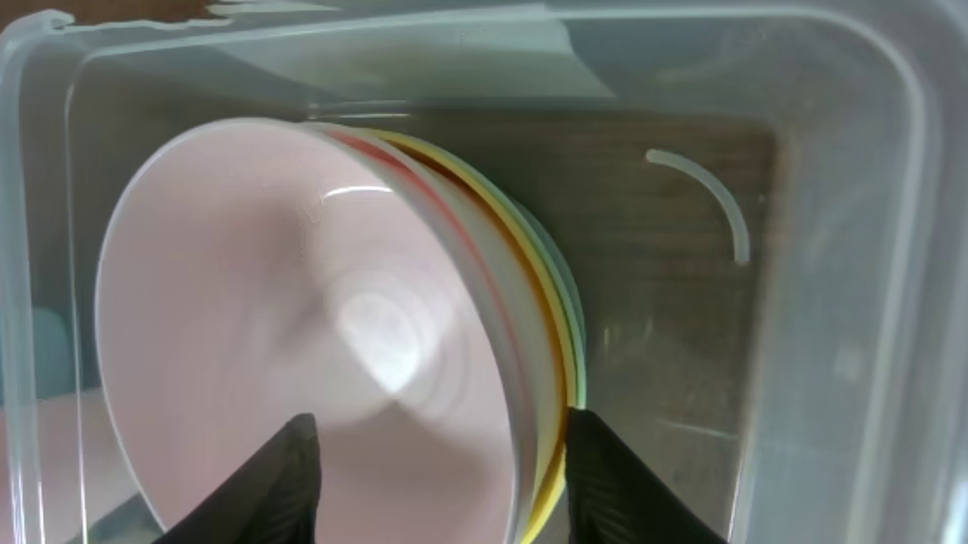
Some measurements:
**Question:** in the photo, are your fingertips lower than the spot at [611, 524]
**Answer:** no

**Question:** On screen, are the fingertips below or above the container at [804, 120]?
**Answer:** below

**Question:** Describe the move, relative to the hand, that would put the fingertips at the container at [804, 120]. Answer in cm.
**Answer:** right 9.3, up 4.0 and forward 6.7

